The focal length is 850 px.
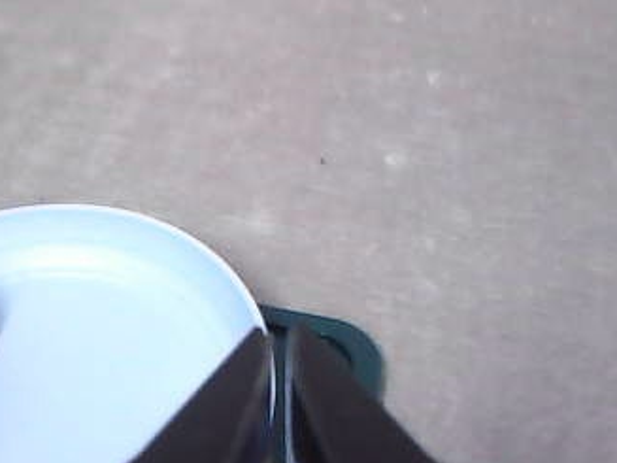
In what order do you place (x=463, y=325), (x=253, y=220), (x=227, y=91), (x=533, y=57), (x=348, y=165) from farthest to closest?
(x=533, y=57) > (x=227, y=91) > (x=348, y=165) > (x=253, y=220) > (x=463, y=325)

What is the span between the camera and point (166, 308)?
38.3 cm

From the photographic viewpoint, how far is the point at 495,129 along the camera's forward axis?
50.3cm

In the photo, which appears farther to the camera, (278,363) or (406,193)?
(406,193)

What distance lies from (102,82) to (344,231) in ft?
0.62

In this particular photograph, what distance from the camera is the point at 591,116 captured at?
515 millimetres

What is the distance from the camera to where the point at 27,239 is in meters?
0.40

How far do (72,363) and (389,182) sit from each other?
0.19 meters

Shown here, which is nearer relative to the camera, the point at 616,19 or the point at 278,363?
the point at 278,363

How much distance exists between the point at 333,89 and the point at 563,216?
157 millimetres

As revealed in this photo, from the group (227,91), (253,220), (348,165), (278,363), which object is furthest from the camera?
(227,91)

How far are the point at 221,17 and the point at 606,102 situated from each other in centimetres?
25.5

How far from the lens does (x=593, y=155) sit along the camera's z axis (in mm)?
490

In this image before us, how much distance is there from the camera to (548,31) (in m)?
0.58

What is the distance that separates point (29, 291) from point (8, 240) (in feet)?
0.09

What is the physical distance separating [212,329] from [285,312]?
1.49 inches

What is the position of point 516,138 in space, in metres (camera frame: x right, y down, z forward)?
(0.120, -0.054, 0.496)

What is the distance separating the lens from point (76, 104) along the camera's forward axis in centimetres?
50.1

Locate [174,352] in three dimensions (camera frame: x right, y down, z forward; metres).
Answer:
(-0.058, 0.052, 0.372)

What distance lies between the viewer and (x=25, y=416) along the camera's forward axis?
1.150 feet

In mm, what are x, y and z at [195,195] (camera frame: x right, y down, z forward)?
(-60, -19, 453)

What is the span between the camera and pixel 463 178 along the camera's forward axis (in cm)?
47.1
